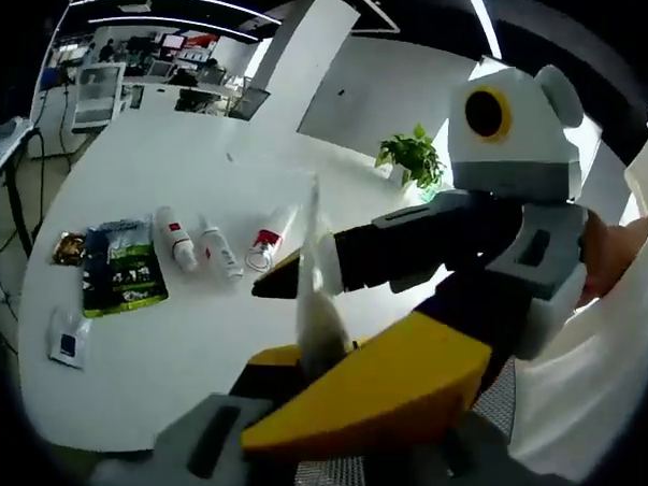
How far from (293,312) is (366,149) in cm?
287.2

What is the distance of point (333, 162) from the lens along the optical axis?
995mm

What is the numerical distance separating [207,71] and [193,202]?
376.6 centimetres

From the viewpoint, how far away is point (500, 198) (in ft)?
0.275

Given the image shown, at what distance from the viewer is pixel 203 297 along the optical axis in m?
0.235

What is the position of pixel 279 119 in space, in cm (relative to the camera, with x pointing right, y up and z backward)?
(-61.2, 167.2, -273.4)

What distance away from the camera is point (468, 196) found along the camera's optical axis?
0.101 metres

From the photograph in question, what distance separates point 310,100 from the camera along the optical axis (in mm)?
2742

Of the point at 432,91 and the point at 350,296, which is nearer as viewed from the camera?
the point at 350,296

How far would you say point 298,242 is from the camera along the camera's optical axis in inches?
15.82

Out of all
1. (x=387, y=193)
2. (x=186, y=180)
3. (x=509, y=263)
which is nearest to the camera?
(x=509, y=263)

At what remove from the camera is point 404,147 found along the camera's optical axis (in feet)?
3.424

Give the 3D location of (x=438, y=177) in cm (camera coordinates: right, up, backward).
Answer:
(62.7, 35.5, -109.2)

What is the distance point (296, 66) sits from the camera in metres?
2.228

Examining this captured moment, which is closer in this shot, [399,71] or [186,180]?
[186,180]

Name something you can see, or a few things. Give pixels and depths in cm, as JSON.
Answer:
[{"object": "plant", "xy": [413, 158], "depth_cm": 102.4}, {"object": "bottles", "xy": [213, 245], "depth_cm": 26.9}]

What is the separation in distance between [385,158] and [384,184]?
194 mm

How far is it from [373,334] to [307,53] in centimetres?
317.7
